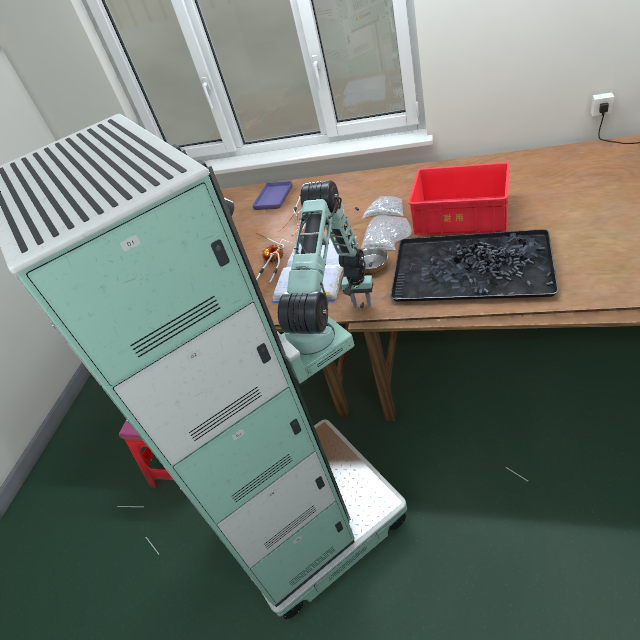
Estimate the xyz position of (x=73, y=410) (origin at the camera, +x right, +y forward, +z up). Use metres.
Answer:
(-1.466, 3.129, -0.538)

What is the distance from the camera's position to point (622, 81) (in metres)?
2.43

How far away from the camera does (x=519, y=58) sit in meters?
2.43

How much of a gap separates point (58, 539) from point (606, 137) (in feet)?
10.83

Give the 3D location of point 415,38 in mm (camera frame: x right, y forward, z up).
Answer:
(458, 2526, 1351)

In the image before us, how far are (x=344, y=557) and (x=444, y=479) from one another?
22.65 inches

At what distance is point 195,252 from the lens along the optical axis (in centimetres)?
103.8

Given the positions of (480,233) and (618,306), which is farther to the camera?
(480,233)

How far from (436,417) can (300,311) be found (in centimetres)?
132.4

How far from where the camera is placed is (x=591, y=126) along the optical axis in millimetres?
2587

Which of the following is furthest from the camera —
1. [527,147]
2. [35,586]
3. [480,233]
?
[527,147]

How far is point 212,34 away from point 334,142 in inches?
82.67

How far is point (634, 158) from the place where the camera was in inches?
93.88

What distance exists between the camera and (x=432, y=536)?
2.11 meters

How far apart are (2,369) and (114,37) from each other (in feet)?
5.99

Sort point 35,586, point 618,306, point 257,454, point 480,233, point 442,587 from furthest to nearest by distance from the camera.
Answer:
point 35,586 > point 480,233 > point 442,587 > point 618,306 > point 257,454

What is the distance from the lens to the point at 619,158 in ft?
7.91

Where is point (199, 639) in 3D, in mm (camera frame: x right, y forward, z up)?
(-464, 2024, -1229)

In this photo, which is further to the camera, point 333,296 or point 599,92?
point 599,92

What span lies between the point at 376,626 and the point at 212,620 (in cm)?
64.8

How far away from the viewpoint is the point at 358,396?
2.71 meters

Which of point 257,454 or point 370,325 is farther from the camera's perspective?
point 370,325

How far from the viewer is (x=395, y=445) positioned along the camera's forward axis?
2451 millimetres
